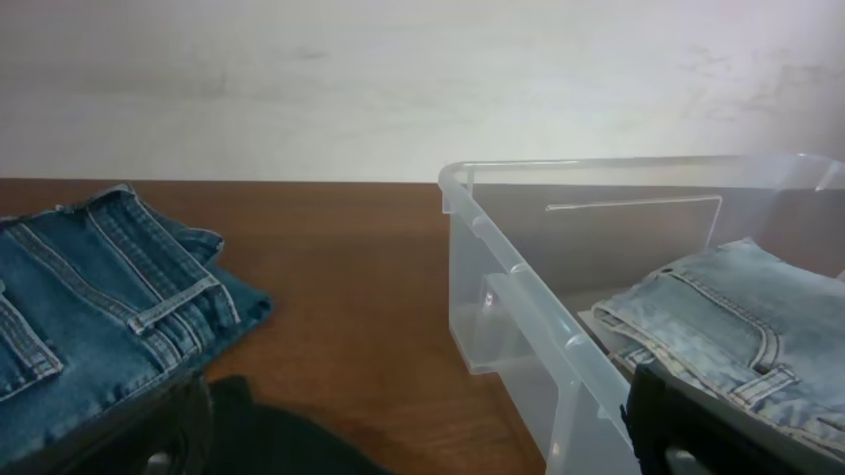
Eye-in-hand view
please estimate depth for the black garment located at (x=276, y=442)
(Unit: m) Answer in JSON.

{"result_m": 0.256}

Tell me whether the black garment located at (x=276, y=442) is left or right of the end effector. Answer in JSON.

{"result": "left"}

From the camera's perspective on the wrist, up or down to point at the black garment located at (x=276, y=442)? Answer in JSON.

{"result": "down"}

